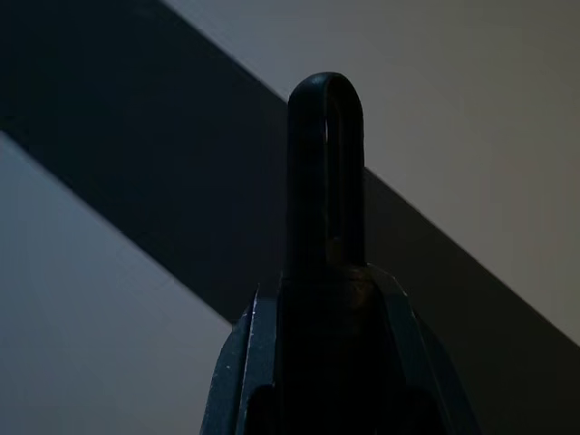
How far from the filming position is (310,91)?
8.3 cm

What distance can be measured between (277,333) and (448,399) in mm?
33

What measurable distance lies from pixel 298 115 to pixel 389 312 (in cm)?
4.7

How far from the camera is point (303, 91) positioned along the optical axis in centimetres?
8.4

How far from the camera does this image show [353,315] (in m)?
0.078

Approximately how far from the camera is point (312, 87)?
83mm

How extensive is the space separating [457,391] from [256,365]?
3.6cm

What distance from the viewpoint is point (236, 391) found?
0.062 m

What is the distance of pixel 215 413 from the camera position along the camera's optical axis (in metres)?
0.061

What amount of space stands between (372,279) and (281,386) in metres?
0.031

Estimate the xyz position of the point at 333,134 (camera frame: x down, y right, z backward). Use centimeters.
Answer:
(-1.8, 1.0, -8.3)

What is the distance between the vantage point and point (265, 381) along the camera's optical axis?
6.3cm

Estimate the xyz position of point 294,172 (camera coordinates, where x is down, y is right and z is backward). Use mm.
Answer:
(-9, 1, -84)

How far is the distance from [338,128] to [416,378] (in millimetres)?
53

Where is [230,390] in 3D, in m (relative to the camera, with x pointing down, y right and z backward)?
(0.031, -0.010, -0.063)

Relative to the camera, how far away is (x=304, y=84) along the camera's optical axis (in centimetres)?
8.4

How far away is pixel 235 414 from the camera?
0.060 meters
